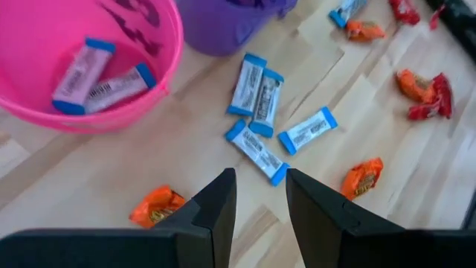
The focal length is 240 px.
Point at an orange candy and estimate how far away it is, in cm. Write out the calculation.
Position in the image: (162, 201)
Endpoints: (134, 221), (175, 192)
Span in the image = √((175 - 134)² + (221 - 192)²) = 50 px
True span ≈ 5.0 cm
Distance from the camera = focal length · true span / span in the image = 240 · 5.0 / 50 = 24.0 cm
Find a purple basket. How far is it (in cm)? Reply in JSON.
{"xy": [222, 24], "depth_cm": 24.5}
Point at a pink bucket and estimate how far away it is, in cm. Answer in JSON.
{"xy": [45, 26], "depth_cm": 22.5}
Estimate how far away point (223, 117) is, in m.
0.312
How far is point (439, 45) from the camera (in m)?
0.499
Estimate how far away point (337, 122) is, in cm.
37.3
